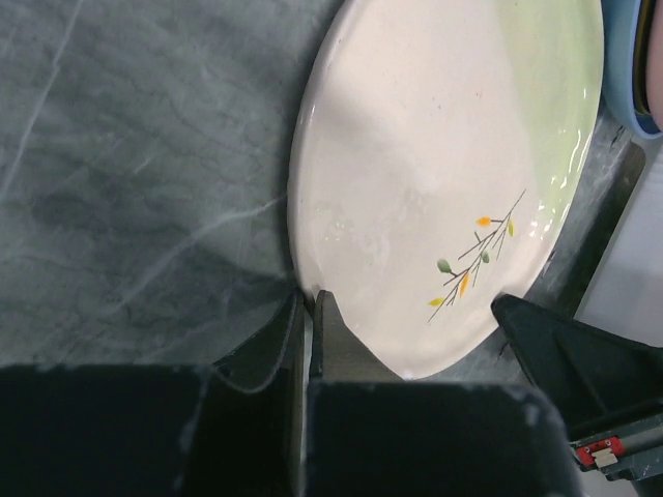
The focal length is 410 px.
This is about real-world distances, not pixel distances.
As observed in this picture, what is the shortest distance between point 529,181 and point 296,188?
16.2 centimetres

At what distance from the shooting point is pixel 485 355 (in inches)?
11.44

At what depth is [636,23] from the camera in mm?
201

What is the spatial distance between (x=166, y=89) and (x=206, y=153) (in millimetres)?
20

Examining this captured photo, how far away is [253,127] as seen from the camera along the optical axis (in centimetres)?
12.5

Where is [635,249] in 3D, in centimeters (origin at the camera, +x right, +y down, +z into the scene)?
(22.5, -0.2, 29.5)

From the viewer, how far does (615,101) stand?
23.4cm

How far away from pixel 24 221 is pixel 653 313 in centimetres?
35.0

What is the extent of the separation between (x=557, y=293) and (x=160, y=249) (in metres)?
0.332

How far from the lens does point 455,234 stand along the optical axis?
203 millimetres

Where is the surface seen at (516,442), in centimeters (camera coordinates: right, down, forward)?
(1.4, 1.4, 3.0)

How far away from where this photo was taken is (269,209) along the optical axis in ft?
0.453

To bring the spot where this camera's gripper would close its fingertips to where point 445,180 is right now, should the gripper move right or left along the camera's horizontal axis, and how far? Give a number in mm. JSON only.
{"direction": "right", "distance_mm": 59}

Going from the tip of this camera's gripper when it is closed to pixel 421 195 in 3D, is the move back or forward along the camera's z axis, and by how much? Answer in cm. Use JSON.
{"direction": "forward", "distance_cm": 2.8}

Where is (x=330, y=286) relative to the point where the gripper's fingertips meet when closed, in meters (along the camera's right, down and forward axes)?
(0.006, -0.004, 0.013)

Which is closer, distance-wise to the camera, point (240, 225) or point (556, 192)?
point (240, 225)

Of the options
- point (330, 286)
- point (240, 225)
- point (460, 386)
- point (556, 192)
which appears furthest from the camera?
point (556, 192)

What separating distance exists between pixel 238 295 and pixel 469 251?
131mm

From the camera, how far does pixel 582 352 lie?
22.4cm

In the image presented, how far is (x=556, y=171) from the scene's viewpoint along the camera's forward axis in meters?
0.253

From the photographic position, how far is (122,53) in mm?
97

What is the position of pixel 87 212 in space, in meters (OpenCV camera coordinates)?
(-0.063, -0.010, 0.104)

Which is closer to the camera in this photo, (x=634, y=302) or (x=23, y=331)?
(x=23, y=331)

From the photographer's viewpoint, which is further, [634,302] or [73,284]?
[634,302]

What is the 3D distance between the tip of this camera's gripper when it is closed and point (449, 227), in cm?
8.6

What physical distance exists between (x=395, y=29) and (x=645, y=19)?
0.157m

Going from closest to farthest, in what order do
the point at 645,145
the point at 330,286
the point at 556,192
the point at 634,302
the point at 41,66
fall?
the point at 41,66
the point at 330,286
the point at 556,192
the point at 634,302
the point at 645,145
